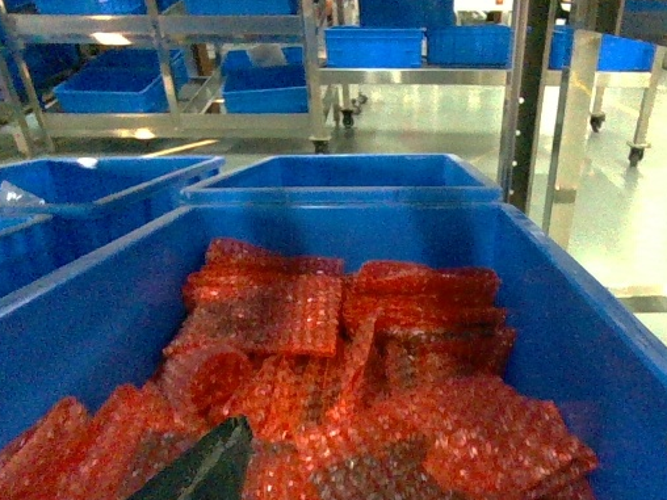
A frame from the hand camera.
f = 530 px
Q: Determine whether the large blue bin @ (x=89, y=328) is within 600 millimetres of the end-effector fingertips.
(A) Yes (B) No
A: (A) Yes
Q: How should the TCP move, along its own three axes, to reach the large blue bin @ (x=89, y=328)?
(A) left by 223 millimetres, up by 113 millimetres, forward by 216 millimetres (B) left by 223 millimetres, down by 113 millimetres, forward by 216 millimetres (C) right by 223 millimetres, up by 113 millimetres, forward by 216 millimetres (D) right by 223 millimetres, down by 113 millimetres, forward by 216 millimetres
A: (B) left by 223 millimetres, down by 113 millimetres, forward by 216 millimetres
